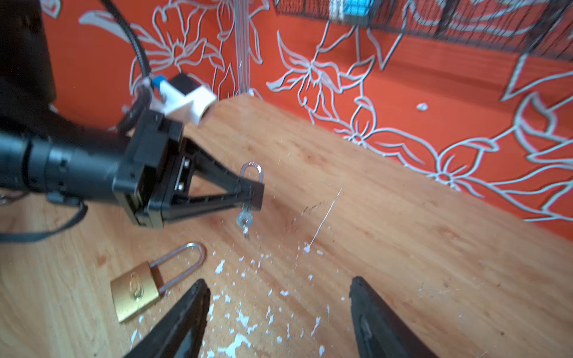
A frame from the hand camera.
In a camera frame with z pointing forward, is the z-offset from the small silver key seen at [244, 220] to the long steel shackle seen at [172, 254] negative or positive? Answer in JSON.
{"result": "positive"}
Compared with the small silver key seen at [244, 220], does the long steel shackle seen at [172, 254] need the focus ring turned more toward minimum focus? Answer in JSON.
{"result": "no"}
